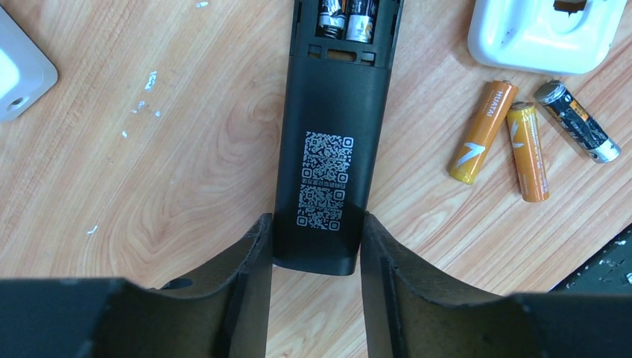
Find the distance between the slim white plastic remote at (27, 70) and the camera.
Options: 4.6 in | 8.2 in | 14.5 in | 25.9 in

4.6 in

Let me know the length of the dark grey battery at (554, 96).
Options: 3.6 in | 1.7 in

1.7 in

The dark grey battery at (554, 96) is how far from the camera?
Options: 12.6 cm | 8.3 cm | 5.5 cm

12.6 cm

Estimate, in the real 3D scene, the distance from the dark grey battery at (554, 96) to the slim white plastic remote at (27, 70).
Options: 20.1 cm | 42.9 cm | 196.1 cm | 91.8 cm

20.1 cm

